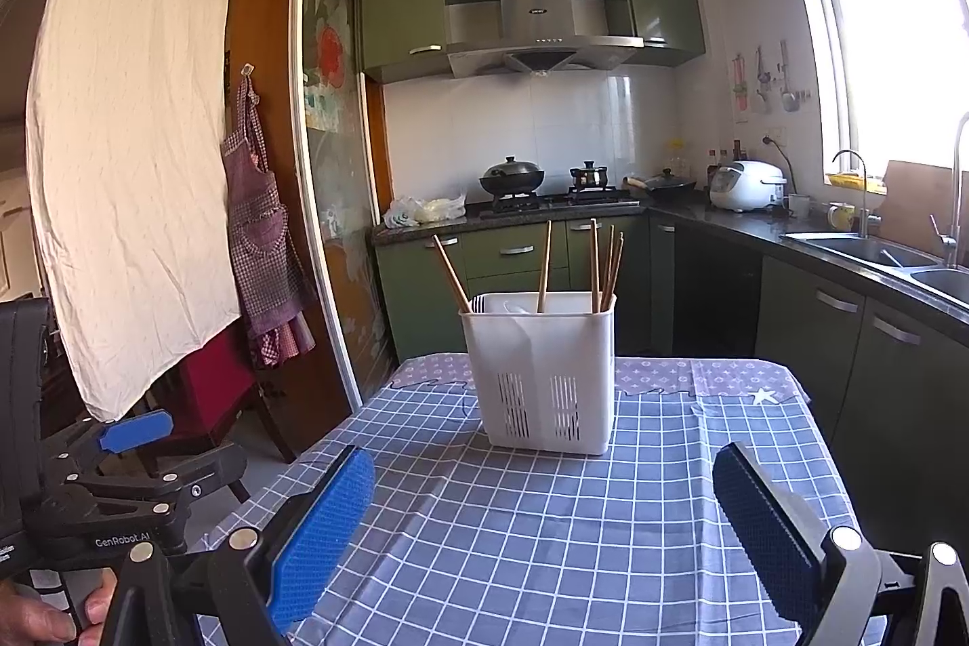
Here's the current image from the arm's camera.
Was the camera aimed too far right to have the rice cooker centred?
no
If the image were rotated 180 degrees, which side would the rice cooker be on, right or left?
left
